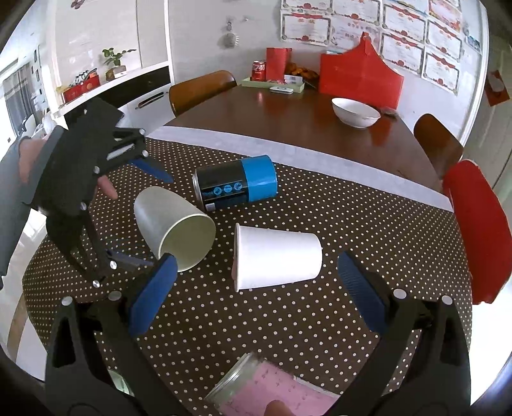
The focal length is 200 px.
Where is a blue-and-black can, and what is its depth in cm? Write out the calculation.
Pixel: (249, 179)
Edges: (194, 192), (276, 173)
Apparent span = sqrt((276 - 194)**2 + (192 - 173)**2) = 84 px
Real span ~ 11.5 cm
Depth = focal length * real span / apparent span = 200 * 11.5 / 84 = 27.4 cm
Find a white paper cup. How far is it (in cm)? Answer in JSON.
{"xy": [171, 226], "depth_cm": 17.8}
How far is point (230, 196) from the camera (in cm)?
26.7
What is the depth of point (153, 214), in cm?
19.8
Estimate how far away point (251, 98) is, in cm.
69.9
